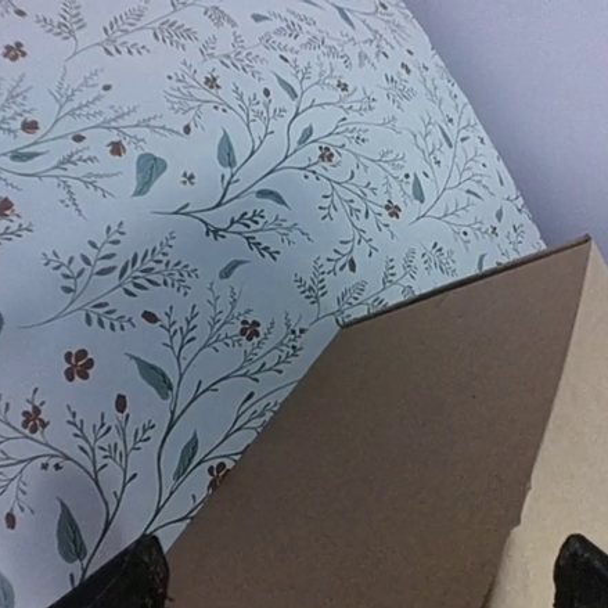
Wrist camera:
Robot hand: nearer to the floral cloth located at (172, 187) or to the box located at (389, 525)?
the box

